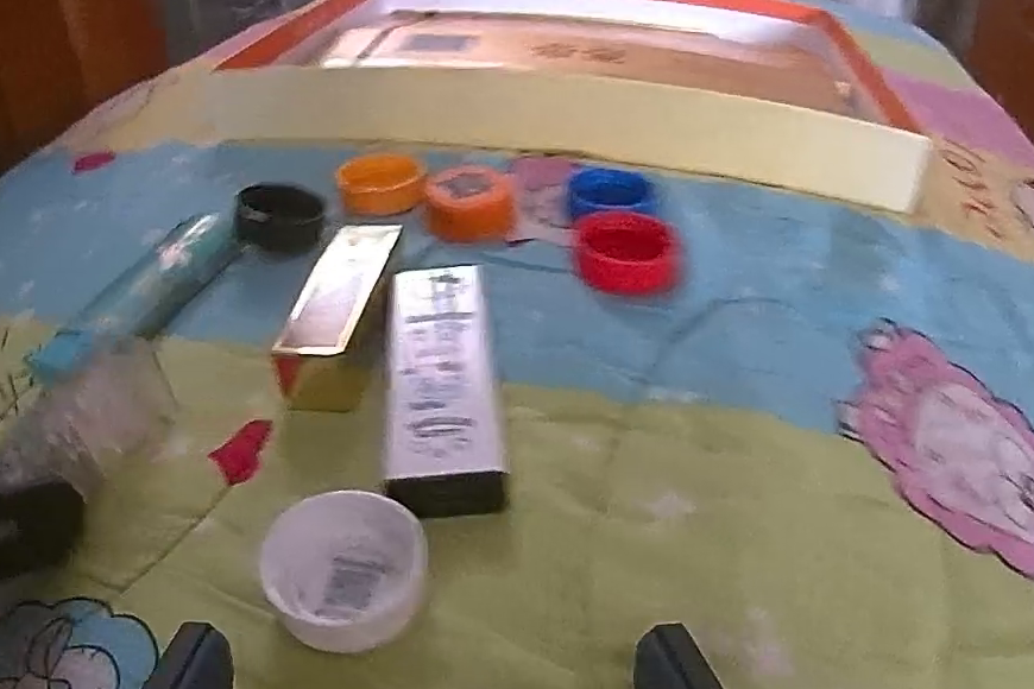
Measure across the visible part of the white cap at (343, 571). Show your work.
Real size ≈ 3.2 cm
Edge pixels: (343, 490), (343, 655)
Size in the image = 655 − 490 = 165 px
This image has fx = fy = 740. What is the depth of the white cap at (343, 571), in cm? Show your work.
Depth = focal length × real size / size in the image = 740 × 3.2 / 165 = 14.4 cm
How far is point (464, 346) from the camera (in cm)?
17.3
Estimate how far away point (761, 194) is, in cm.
24.1
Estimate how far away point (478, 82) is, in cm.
25.4
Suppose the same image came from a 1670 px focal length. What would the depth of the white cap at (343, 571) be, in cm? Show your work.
Depth = focal length × real size / size in the image = 1670 × 3.2 / 165 = 32.4 cm
